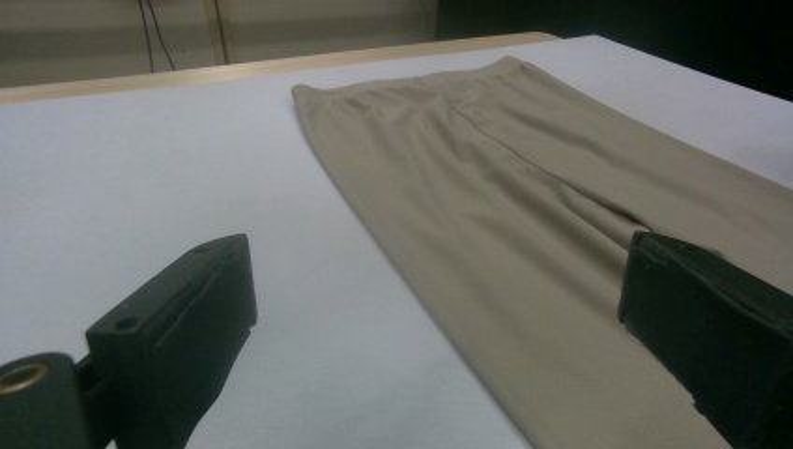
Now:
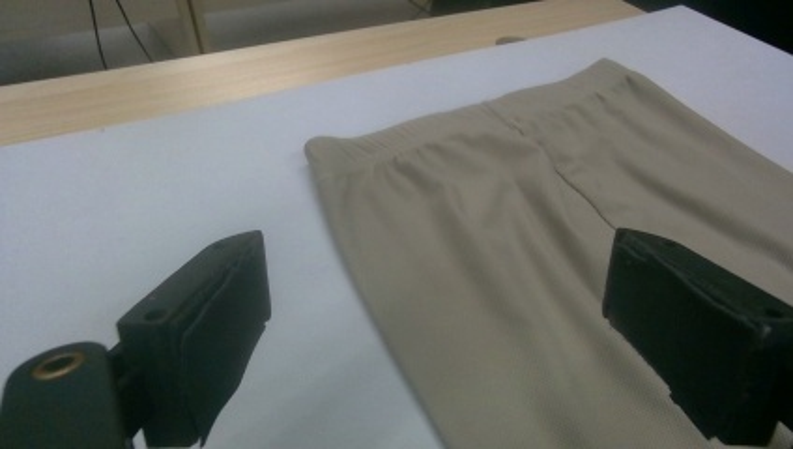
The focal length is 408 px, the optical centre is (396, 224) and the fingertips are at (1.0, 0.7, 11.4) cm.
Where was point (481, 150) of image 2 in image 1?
[403, 95]
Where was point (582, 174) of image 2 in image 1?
[468, 108]
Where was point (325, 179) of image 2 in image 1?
[301, 103]
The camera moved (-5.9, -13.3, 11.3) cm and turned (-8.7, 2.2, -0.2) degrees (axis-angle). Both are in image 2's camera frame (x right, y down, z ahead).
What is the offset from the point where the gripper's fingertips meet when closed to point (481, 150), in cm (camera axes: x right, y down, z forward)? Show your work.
In image 1: (403, 95)
Lens distortion: small
Without the rotation = (403, 95) rotated by (8.7, -2.2, 0.2) degrees = (388, 23)
Parallax in y = 23 − 150 = -127 px
Pixels from centre = 23 − 224 = -201 px
Depth = (focal length × move down − pixels from centre × move ahead) / parallax = (408 × (-13.3) − (-201) × 11.3) / (-127) = (-5426.4 − (-2271.3)) / (-127) = -3155.1 / (-127) = 24.8 cm
Right of the camera = (x − centre x) × depth / focal length = (481 − 396) × 24.8 / 408 = 5.2 cm
Down from the camera = (y − centre y) × depth / focal length = (150 − 224) × 24.8 / 408 = -4.5 cm
Offset = (right, down, depth) − fingertips = (5.2, -4.5, 24.8) − (1.0, 0.7, 11.4) = (4.2, -5.2, 13.4) cm
Would closing now pinch that exact spot? no
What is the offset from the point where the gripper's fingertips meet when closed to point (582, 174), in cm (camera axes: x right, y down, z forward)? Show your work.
In image 1: (468, 108)
Lens distortion: small
Without the rotation = (468, 108) rotated by (8.7, -2.2, 0.2) degrees = (456, 39)
Parallax in y = 39 − 174 = -135 px
Pixels from centre = 39 − 224 = -185 px
Depth = (focal length × move down − pixels from centre × move ahead) / parallax = (408 × (-13.3) − (-185) × 11.3) / (-135) = (-5426.4 − (-2090.5)) / (-135) = -3335.9 / (-135) = 24.7 cm
Right of the camera = (x − centre x) × depth / focal length = (582 − 396) × 24.7 / 408 = 11.3 cm
Down from the camera = (y − centre y) × depth / focal length = (174 − 224) × 24.7 / 408 = -3.0 cm
Offset = (right, down, depth) − fingertips = (11.3, -3.0, 24.7) − (1.0, 0.7, 11.4) = (10.3, -3.7, 13.3) cm
Would closing now pinch that exact spot? no
